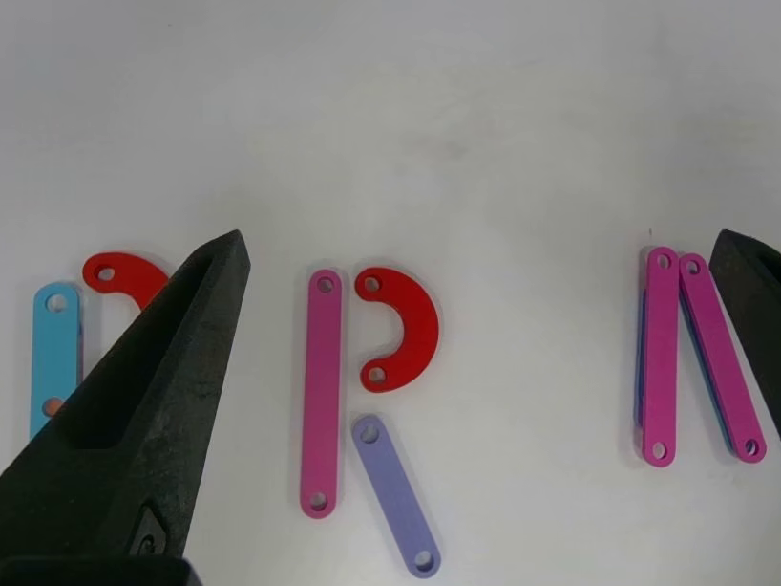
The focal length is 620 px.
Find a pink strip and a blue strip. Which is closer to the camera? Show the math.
Pink strip: at (326, 289), depth ≈ 34.0 cm
Blue strip: at (54, 303), depth ≈ 30.5 cm
Comparison: 30.5 < 34.0
Closer to the camera: blue strip
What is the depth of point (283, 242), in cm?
34.4
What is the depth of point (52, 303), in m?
0.305
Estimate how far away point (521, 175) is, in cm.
38.4
